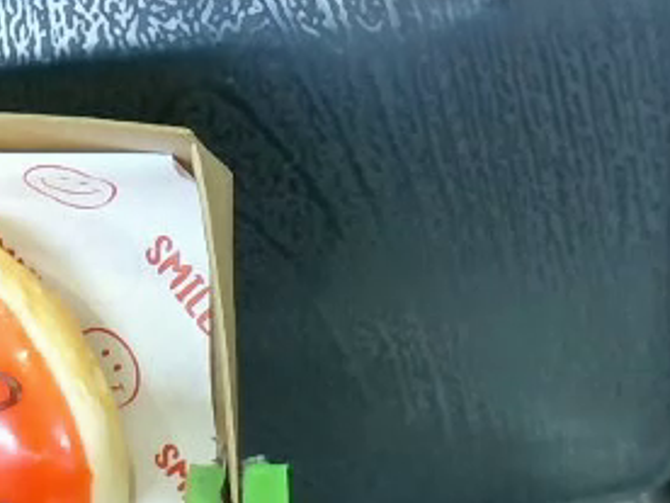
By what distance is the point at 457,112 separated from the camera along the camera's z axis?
20.9cm

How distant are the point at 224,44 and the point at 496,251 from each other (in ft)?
0.279

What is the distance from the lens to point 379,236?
21.7 cm

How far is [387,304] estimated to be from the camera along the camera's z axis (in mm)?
223

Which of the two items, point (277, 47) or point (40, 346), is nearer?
point (40, 346)

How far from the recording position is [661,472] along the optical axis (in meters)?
0.255

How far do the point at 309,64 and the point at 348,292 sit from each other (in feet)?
0.189

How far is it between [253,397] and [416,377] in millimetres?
43

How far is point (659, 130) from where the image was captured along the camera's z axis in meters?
0.218

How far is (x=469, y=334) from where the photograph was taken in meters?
0.229

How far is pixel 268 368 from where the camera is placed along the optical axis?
22.4 centimetres

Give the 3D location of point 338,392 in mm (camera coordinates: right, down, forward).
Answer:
(1, 37, 229)

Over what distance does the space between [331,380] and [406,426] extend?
0.085 ft

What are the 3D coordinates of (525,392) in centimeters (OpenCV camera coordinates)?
(5.3, 3.8, 23.8)

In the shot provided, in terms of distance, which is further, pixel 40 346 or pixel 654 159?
pixel 654 159

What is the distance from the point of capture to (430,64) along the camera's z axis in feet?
0.672

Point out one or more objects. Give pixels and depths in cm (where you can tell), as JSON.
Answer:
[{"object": "paper-lined box", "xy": [205, 236]}, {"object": "black tray", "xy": [411, 44], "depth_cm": 20.3}]
